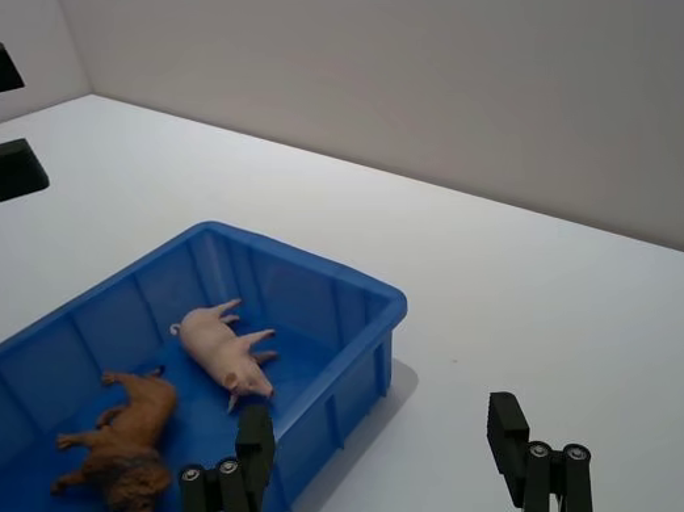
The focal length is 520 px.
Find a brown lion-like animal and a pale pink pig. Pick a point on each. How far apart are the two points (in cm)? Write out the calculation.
Brown lion-like animal: at (121, 439), depth ≈ 27.9 cm
Pale pink pig: at (226, 352), depth ≈ 33.2 cm
Offset across the image ≈ 5.9 cm
Depth offset = 33.2 - 27.9 = 5.3 cm
Total distance = √(offset across the image² + depth offset²) = √(5.9² + 5.3²) = 7.9 cm
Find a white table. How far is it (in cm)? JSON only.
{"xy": [630, 334], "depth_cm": 36.8}
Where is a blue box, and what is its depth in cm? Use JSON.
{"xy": [356, 303], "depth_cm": 32.4}
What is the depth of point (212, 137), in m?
0.697
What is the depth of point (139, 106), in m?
0.804
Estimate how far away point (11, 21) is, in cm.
75.3
